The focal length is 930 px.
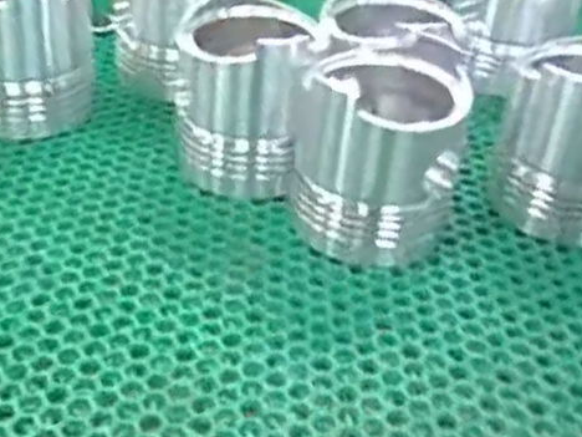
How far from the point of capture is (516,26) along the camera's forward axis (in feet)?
2.116

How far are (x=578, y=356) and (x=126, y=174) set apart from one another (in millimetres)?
262

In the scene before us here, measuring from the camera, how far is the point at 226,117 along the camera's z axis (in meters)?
0.513

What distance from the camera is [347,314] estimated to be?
1.486 ft

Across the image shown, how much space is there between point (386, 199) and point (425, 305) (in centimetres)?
6.1

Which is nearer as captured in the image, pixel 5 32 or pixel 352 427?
pixel 352 427

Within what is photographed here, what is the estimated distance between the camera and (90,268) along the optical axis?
463 millimetres

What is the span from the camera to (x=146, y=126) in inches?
22.76

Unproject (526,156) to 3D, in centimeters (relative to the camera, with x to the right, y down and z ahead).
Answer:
(12.6, -3.3, 50.6)

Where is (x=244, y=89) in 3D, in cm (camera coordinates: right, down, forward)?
(-2.5, -7.0, 50.4)

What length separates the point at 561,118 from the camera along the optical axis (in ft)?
1.598

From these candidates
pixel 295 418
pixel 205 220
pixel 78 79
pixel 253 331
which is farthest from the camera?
pixel 78 79

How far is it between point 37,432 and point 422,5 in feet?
1.078

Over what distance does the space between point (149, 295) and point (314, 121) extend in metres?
0.117

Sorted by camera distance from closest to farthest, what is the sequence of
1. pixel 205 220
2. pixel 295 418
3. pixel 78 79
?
pixel 295 418, pixel 205 220, pixel 78 79

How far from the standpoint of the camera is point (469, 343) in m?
0.442

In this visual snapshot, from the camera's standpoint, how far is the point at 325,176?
0.475m

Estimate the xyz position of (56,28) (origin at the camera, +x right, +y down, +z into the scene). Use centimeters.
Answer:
(-13.7, -11.1, 53.7)

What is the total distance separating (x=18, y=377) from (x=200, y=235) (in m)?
0.130

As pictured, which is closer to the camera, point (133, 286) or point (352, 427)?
point (352, 427)

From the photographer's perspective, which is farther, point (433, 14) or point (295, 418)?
point (433, 14)

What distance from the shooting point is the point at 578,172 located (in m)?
0.503

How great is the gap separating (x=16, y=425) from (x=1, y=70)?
0.817 feet
